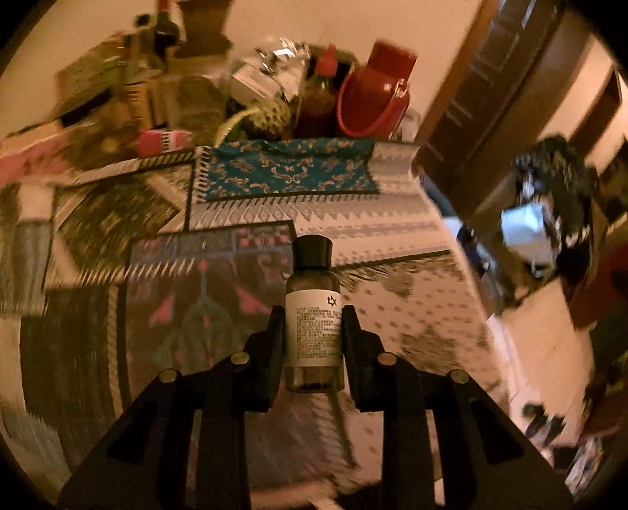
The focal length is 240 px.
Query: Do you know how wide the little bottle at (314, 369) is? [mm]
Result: 25 mm
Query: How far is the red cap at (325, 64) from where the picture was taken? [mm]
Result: 260 mm
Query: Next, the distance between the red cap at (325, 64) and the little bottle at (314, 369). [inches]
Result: 13.9 in
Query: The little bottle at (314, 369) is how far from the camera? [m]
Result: 0.097 m
